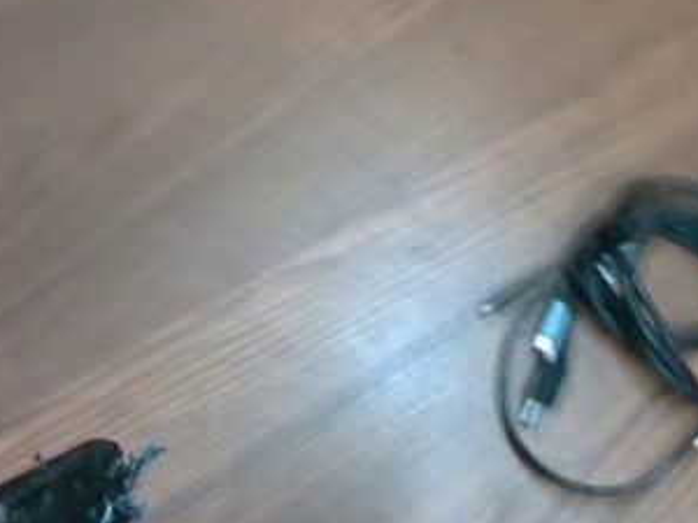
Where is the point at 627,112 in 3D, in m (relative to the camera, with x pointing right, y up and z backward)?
(0.169, 0.091, -0.437)

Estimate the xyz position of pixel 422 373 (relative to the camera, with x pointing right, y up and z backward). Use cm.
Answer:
(3.9, -5.8, -39.7)

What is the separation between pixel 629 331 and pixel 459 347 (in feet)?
0.299

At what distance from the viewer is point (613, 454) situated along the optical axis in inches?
14.97

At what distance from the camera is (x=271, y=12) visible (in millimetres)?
461

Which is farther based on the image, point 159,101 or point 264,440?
point 159,101

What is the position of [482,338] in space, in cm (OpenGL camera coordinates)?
(7.2, -4.1, -40.1)

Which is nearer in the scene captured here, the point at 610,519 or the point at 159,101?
the point at 610,519

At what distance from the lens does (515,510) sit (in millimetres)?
375

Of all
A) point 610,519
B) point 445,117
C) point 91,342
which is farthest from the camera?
point 445,117

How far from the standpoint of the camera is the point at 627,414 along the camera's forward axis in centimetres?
38.6

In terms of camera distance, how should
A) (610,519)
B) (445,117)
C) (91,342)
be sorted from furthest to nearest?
(445,117) > (91,342) > (610,519)

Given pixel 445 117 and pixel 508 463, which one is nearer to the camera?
pixel 508 463

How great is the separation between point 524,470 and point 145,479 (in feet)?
0.596

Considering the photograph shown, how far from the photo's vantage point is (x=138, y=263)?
41.8cm

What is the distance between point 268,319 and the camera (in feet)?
1.335

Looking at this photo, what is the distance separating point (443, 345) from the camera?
400 millimetres

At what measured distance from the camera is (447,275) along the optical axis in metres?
0.411

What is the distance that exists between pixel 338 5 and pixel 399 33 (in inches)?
1.60

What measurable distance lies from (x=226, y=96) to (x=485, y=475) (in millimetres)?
251

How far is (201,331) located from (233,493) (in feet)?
0.267

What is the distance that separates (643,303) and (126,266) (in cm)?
26.8

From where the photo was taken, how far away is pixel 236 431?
39.2 cm
